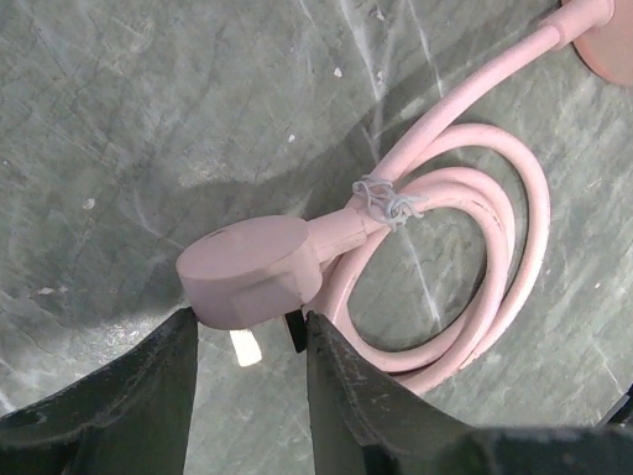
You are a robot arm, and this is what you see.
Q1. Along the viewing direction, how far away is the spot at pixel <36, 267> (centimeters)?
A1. 13.5

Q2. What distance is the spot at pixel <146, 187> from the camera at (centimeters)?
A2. 14.2

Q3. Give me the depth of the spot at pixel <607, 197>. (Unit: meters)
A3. 0.231

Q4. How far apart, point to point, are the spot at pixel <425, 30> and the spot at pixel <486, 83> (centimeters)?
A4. 2.4

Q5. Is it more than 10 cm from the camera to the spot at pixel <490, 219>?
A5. yep

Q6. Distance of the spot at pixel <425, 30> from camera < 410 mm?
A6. yep

